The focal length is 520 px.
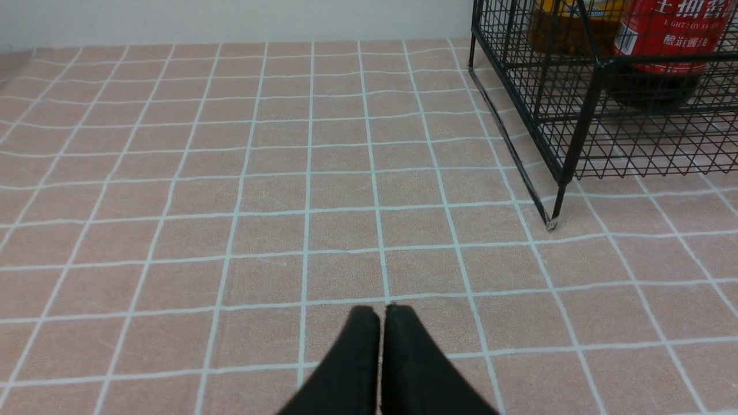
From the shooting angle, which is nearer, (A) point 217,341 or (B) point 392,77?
(A) point 217,341

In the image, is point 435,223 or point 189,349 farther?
point 435,223

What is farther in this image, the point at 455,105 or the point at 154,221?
the point at 455,105

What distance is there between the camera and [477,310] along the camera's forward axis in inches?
11.72

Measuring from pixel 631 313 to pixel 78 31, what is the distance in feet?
1.842

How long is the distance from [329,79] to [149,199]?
8.29 inches

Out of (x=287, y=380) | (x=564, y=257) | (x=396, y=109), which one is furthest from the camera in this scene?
(x=396, y=109)

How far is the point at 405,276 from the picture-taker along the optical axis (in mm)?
315

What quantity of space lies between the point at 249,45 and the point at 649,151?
1.299 feet

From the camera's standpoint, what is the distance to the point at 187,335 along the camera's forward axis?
0.923 ft

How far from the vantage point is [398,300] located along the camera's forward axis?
301mm

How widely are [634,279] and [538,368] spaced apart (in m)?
0.096

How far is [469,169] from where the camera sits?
0.396 meters

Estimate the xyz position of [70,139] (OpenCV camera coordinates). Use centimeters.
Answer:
(-24.0, -6.0, 41.7)

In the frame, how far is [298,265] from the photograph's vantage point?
320 mm

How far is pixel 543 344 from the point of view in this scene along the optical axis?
28.1cm

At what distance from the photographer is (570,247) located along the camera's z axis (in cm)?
33.7

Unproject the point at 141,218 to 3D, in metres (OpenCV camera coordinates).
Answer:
(-0.154, 0.003, 0.349)

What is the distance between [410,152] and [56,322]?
262 mm

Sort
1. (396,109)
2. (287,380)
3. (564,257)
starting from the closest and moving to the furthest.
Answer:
(287,380)
(564,257)
(396,109)

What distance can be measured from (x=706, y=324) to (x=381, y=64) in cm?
35.9

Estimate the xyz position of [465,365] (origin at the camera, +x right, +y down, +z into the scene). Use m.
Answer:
(0.049, 0.079, 0.271)

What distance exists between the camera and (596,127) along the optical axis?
43.9 cm
